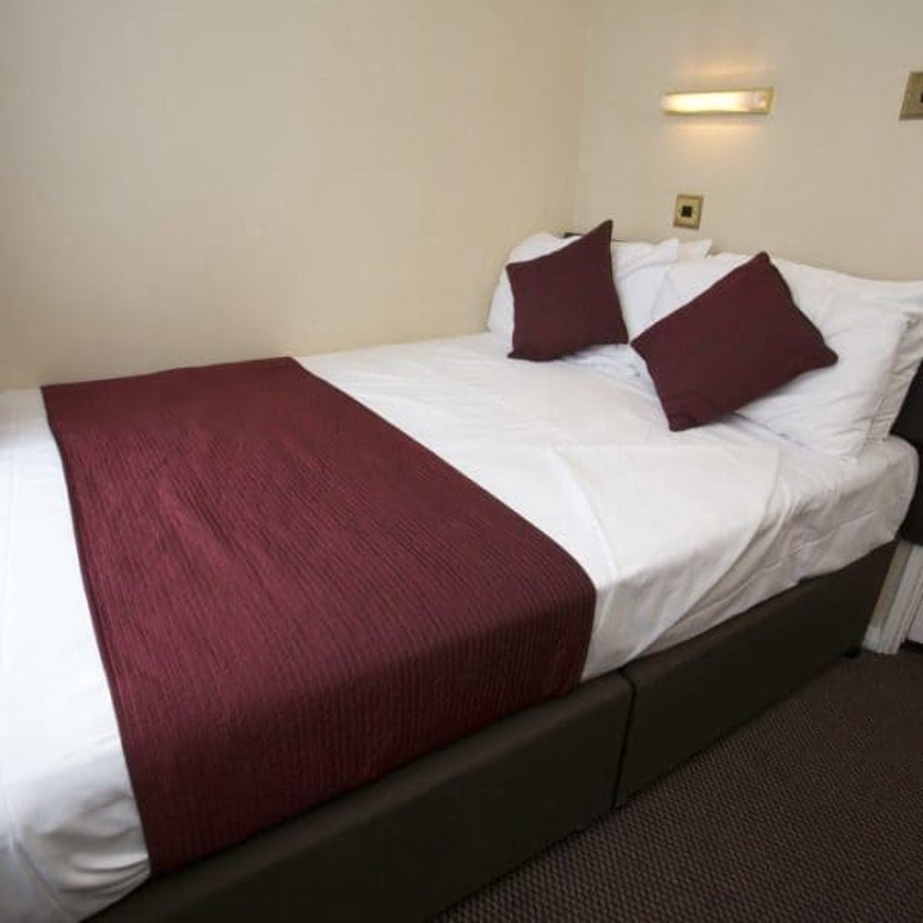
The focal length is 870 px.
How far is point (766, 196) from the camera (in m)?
2.521
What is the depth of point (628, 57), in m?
2.835
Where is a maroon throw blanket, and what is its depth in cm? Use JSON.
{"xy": [294, 594], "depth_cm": 152.1}
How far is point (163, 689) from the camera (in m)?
1.338
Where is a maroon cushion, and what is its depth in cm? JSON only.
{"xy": [731, 345], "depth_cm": 217.3}
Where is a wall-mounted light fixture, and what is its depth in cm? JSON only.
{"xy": [719, 102], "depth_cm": 250.2}
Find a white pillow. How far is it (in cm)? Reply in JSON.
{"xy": [825, 389], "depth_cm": 208.3}
